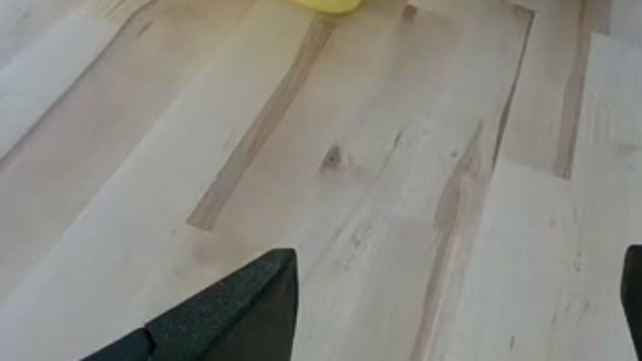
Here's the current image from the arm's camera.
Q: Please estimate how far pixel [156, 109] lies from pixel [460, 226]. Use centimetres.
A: 17.1
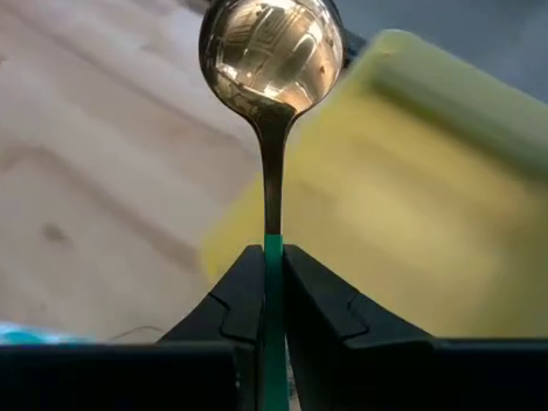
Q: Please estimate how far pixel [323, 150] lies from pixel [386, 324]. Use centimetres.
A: 27.4
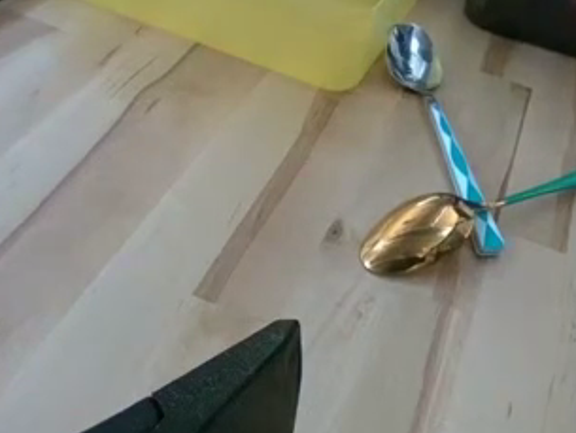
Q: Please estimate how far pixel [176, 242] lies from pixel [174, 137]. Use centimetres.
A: 8.0
